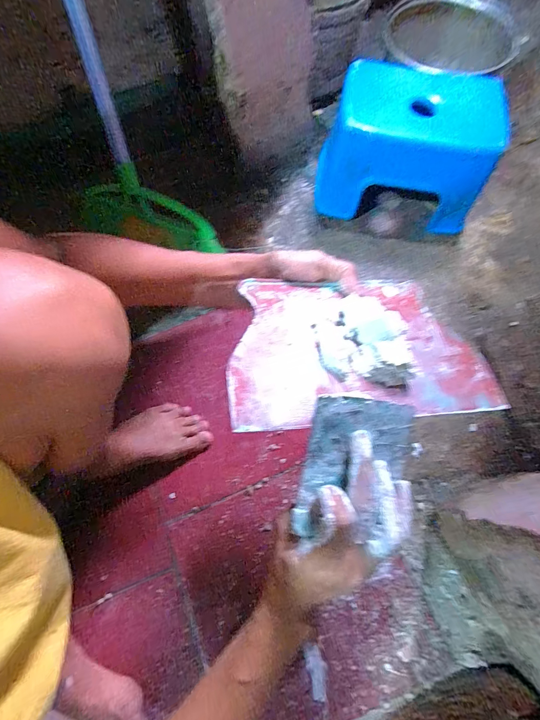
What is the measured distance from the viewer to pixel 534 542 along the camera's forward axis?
0.268 metres

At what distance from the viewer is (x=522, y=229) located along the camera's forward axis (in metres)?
0.649

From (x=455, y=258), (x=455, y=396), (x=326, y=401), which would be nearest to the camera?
(x=326, y=401)

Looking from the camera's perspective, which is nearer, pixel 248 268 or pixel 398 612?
pixel 248 268

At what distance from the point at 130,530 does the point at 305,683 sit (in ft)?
1.001

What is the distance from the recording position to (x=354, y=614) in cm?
45.2

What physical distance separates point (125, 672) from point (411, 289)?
1.932 feet

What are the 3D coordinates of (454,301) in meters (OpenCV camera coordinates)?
(0.319, -0.101, 0.596)

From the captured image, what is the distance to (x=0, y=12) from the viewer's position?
27.7 cm

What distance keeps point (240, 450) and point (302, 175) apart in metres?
0.535

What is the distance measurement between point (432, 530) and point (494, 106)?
2.084ft

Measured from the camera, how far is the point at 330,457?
0.797ft

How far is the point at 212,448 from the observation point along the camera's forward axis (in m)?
0.532

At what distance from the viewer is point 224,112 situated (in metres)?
0.558

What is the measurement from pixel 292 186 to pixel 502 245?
1.340ft

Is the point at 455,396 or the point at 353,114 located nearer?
the point at 455,396

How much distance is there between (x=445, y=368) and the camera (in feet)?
0.911

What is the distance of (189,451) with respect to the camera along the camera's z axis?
20.54 inches

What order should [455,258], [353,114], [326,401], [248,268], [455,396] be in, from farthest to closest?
[455,258], [353,114], [248,268], [455,396], [326,401]

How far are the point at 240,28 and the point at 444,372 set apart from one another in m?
0.523

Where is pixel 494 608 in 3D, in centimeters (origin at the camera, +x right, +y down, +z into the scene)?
(25.0, 27.8, 38.4)

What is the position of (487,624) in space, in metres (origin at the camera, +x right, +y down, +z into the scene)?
(0.269, 0.329, 0.428)

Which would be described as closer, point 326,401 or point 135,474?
point 326,401
